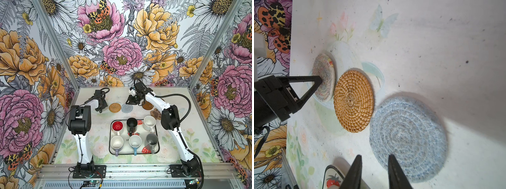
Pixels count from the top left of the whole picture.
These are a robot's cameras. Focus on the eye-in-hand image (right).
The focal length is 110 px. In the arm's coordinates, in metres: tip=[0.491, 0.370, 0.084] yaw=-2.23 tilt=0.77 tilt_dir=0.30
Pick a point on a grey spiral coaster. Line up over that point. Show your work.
Grey spiral coaster: pixel (408, 139)
Spot straight below the gripper: (400, 138)
Gap right in the picture ≈ 0.010 m
Gap up in the picture ≈ 0.002 m
Picture right, in the arm's axes = (cos(yaw), sin(yaw)) = (cos(-2.23), sin(-2.23)) = (-0.612, -0.790)
Picture up, in the arm's axes = (-sin(yaw), cos(yaw)) = (0.790, -0.612)
Move = gap right × picture right + gap up × picture up = 0.010 × (-0.612, -0.790) + 0.002 × (0.790, -0.612) = (-0.005, -0.009) m
New position = tip + move = (0.491, 0.370) + (-0.005, -0.009) = (0.486, 0.361) m
Distance to move = √((-0.005)² + (-0.009)²) = 0.010 m
Lined up before the move (within 0.02 m)? 0.010 < 0.02, so yes
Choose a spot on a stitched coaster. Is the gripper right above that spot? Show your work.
Stitched coaster: pixel (325, 68)
Spot straight below the gripper: (400, 138)
Gap right in the picture ≈ -0.180 m
Gap up in the picture ≈ 0.108 m
Picture right, in the arm's axes = (cos(yaw), sin(yaw)) = (cos(-2.23), sin(-2.23)) = (-0.612, -0.790)
Picture up, in the arm's axes = (-sin(yaw), cos(yaw)) = (0.790, -0.612)
Move = gap right × picture right + gap up × picture up = -0.180 × (-0.612, -0.790) + 0.108 × (0.790, -0.612) = (0.195, 0.076) m
New position = tip + move = (0.491, 0.370) + (0.195, 0.076) = (0.686, 0.446) m
Distance to move = √(0.195² + 0.076²) = 0.209 m
Lined up (within 0.02 m)? 0.209 ≥ 0.02, so no
